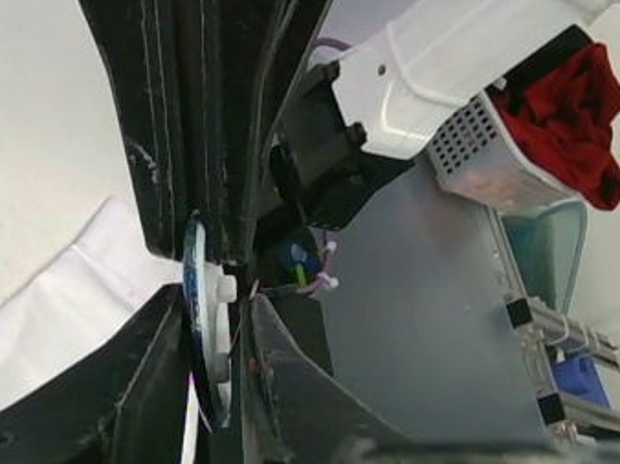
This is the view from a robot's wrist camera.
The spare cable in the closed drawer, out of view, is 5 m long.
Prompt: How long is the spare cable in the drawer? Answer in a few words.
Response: It is 5 m long.

Prompt: Distance from camera: which is greater, the surface at 283,175 or the surface at 490,364?
Response: The surface at 490,364

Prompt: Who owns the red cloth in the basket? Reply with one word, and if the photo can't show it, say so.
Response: Unknown

Prompt: Does the spot at 204,347 appear deeper in the image than the surface at 402,90? Return a boolean.
Response: False

Prompt: Does the surface at 560,136 fall at a range of less than 180 centimeters from the camera? Return a boolean.
Response: True

Prompt: What distance is there between the surface at 402,90 and the spot at 204,347?
Response: ~31.1 centimeters

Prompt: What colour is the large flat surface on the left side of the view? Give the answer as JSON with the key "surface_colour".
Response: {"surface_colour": "white"}

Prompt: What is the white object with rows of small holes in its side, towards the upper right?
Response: It is a white plastic basket.

